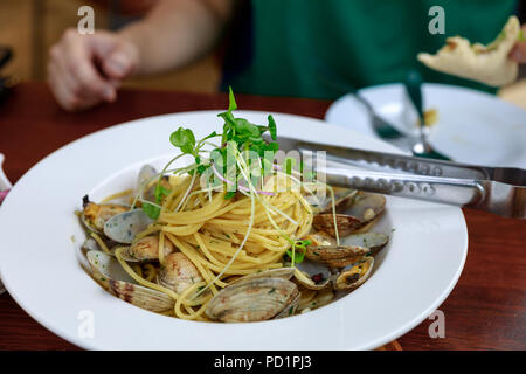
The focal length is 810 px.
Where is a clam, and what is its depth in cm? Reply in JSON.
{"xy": [254, 300], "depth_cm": 41.3}
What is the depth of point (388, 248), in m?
0.458
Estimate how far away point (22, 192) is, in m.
0.480
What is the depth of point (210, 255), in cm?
46.4
